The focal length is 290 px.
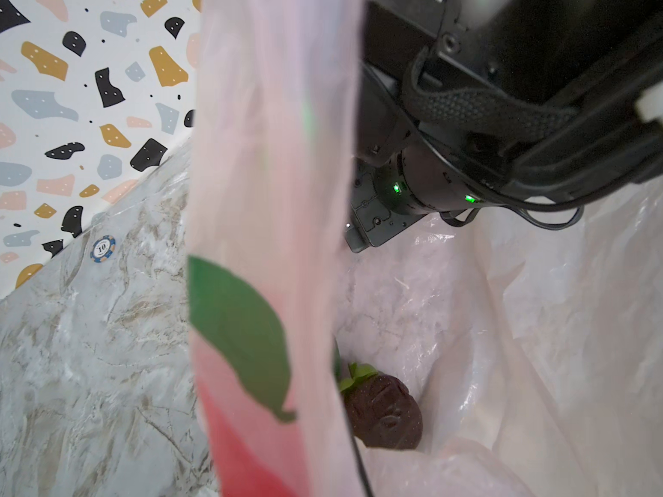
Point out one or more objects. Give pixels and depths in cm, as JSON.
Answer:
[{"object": "blackish-brown fruit", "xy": [384, 413], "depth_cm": 20.3}]

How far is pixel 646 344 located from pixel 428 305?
0.161 m

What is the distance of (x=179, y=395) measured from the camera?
11.69 inches

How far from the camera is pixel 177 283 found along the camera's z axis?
1.176 ft

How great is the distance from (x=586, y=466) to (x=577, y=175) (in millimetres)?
231

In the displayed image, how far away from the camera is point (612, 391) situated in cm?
21.1

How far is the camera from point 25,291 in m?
0.421

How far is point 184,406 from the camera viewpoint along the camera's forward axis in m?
0.290

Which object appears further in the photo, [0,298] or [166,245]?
[0,298]

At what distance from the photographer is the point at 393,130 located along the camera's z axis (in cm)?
11.1

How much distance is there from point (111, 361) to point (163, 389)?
0.087 m

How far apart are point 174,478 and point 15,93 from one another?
0.446 meters

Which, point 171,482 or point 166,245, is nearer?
point 171,482

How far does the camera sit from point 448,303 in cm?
26.6

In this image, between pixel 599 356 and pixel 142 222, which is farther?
pixel 142 222

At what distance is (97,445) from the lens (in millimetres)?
297

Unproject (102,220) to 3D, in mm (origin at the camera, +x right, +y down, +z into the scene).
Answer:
(-353, -40, 446)

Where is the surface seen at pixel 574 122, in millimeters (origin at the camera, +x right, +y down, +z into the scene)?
(63, -30, 75)
